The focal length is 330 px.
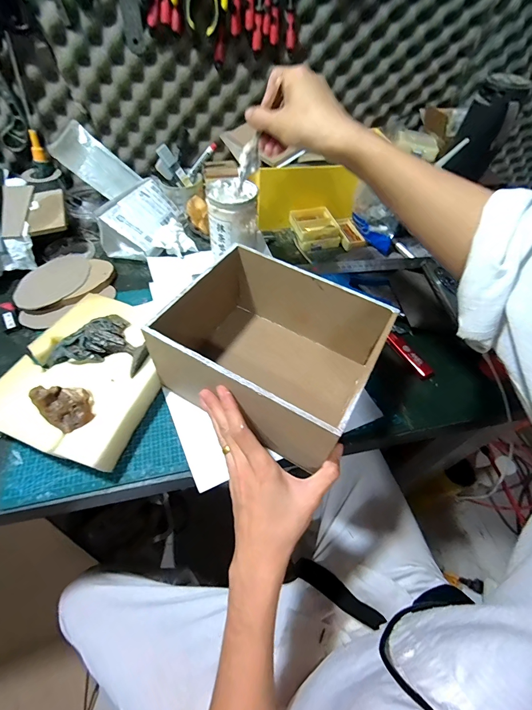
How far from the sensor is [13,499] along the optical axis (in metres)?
0.336

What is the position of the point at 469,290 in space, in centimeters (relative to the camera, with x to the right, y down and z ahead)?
(16.9, -5.3, 27.3)

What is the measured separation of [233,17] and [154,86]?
163 mm

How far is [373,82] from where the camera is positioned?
61.9 cm

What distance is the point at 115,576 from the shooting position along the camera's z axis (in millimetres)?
526

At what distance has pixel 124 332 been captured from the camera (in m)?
0.417

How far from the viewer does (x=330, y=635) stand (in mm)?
449

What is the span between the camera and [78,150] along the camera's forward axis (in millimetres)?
554

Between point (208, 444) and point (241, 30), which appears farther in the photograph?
point (241, 30)

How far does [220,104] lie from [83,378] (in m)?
0.542

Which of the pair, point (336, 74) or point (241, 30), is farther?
point (336, 74)

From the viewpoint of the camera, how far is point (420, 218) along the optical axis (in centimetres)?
30.0

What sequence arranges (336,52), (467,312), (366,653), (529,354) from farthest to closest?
(336,52), (366,653), (467,312), (529,354)

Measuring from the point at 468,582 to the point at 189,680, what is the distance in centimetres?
87.2

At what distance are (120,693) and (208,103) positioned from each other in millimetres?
897

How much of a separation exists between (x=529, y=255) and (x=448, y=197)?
79mm

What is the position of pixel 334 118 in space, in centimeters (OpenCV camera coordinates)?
(6.5, -22.3, 31.1)

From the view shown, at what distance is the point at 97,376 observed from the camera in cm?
38.0

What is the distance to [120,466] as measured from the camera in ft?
1.178

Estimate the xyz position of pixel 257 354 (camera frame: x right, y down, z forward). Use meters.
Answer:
(-0.012, -0.001, 0.447)

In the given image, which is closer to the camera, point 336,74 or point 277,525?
point 277,525

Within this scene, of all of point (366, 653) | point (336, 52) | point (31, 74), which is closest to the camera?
point (366, 653)

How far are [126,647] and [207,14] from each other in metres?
0.892
